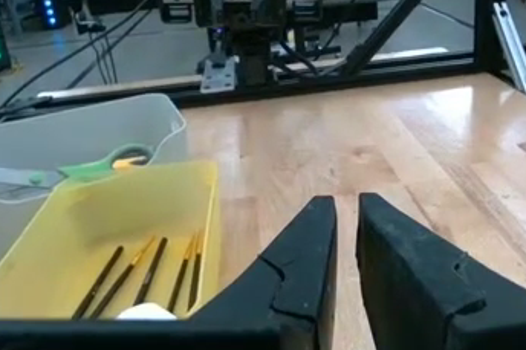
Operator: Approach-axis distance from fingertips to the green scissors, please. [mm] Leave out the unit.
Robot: 270
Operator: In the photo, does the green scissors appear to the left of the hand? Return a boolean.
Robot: true
